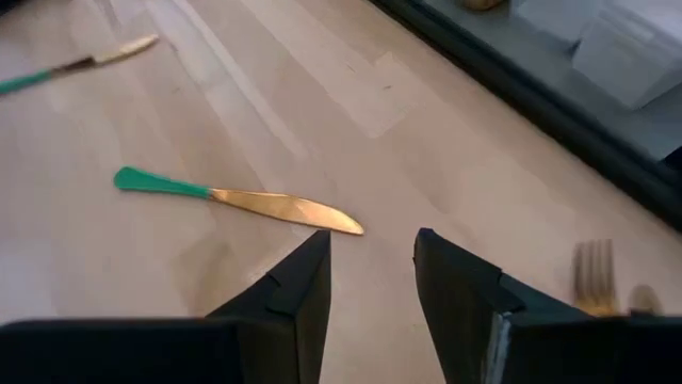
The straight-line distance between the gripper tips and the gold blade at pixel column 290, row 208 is 164 mm.
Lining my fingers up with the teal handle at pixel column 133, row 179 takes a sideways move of 193 mm to the left.
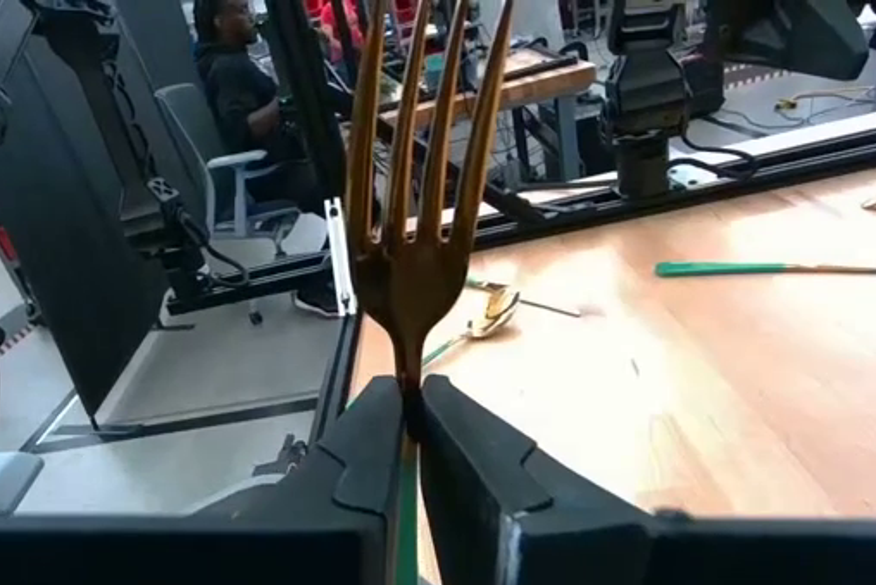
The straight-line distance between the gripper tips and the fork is 27 mm.
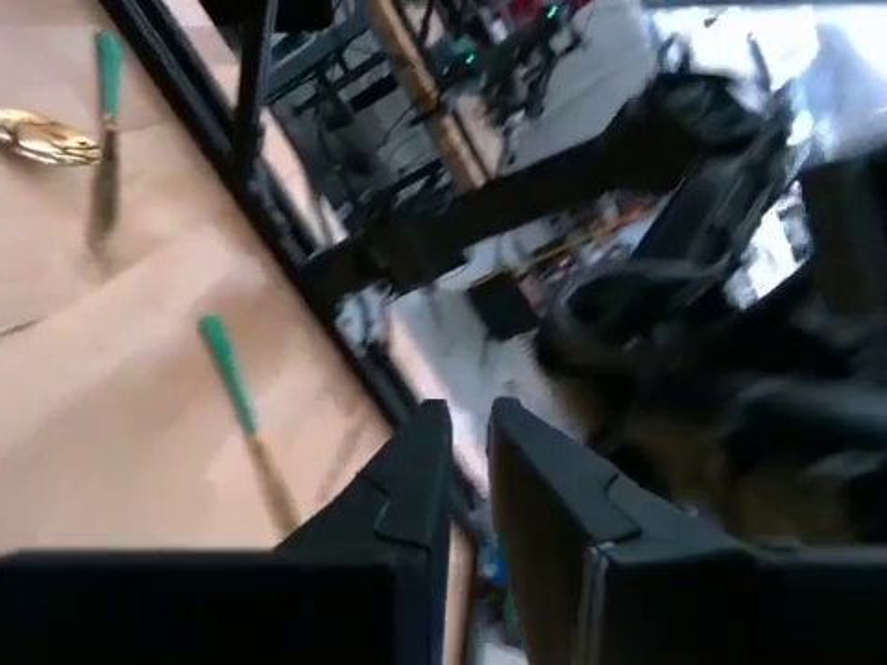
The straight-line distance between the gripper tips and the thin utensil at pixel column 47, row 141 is 414 mm.
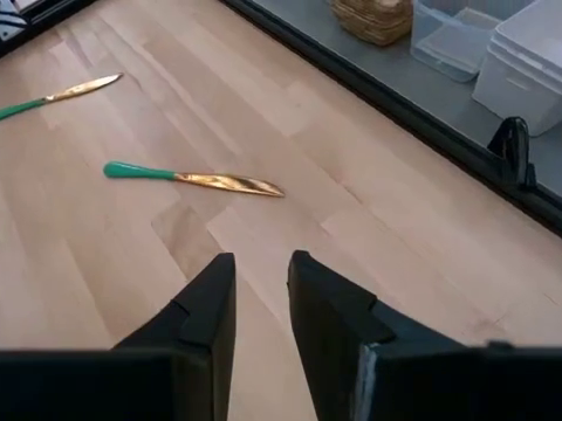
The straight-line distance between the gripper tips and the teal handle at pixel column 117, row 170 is 400 mm.
